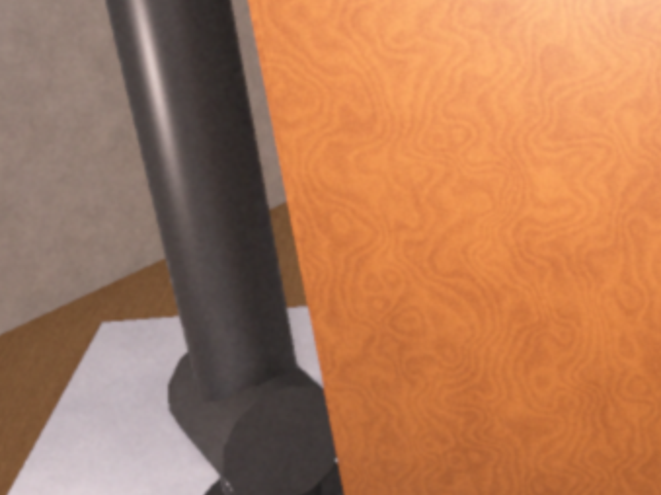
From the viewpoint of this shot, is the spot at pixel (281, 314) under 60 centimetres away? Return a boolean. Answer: False
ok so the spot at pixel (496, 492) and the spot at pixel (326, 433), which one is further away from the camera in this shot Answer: The spot at pixel (326, 433) is further.
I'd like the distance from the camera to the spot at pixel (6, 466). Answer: It's about 255.2 centimetres away.
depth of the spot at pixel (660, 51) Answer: Depth: 31.7 centimetres.
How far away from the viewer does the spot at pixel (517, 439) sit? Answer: Estimated at 40.2 centimetres.
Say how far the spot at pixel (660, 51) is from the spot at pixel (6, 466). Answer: Close to 242.0 centimetres.
